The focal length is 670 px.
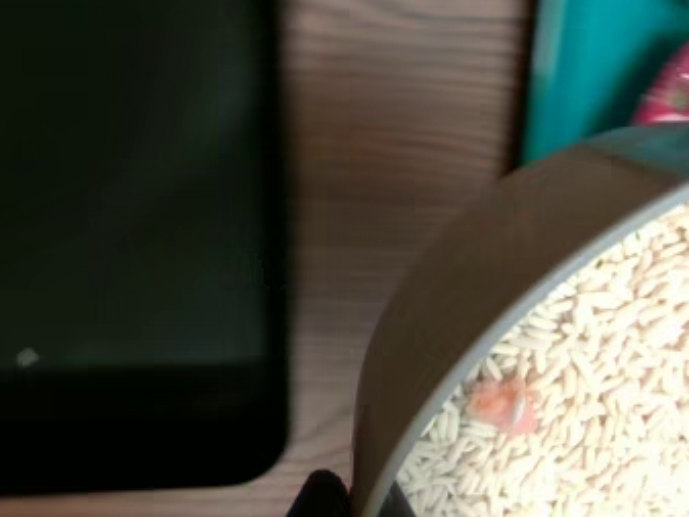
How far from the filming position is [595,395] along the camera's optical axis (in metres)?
0.12

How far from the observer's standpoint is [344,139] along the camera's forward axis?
0.785ft

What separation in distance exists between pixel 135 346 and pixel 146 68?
10.3 centimetres

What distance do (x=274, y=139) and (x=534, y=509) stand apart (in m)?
0.15

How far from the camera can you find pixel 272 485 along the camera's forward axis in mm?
284

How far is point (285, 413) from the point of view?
27.0cm

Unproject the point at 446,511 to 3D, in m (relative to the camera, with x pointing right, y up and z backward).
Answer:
(0.019, -0.048, -0.124)

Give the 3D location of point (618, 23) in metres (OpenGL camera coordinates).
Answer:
(0.096, 0.082, -0.232)

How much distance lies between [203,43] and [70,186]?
2.69 inches

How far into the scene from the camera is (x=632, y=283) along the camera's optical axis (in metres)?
0.12

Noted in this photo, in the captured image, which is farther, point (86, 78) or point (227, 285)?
point (227, 285)

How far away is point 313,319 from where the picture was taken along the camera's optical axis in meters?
0.26

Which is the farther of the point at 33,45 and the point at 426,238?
the point at 426,238

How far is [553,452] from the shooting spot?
12.5 cm

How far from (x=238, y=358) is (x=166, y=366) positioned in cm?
2.8

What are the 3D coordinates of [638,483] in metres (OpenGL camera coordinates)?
(0.058, -0.045, -0.130)

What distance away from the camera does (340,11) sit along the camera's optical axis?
8.87 inches

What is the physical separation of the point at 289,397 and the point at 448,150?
117 millimetres

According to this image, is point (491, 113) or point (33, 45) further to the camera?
point (491, 113)

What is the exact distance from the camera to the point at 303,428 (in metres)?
0.28

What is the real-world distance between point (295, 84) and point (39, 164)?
92mm
